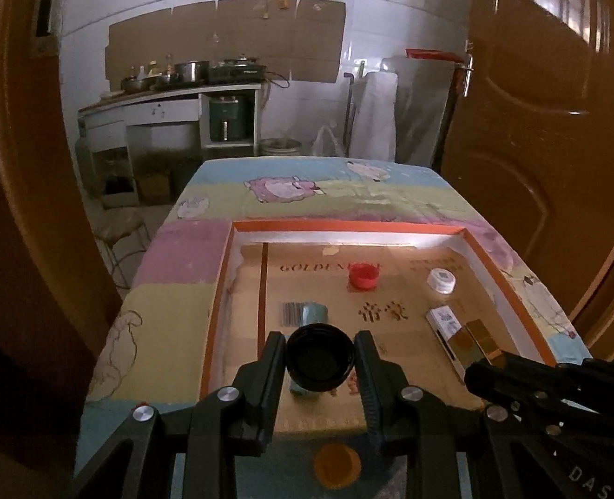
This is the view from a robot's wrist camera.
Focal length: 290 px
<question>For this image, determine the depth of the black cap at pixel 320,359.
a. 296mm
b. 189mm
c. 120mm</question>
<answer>c. 120mm</answer>
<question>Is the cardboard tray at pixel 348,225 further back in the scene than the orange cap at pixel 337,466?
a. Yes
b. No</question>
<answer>a. Yes</answer>
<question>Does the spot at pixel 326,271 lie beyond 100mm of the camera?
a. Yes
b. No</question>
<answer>a. Yes</answer>
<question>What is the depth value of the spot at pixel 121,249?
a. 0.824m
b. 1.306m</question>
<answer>b. 1.306m</answer>
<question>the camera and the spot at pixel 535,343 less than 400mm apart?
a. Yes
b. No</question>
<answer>a. Yes</answer>
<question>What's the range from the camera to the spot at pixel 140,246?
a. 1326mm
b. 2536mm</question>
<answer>a. 1326mm</answer>
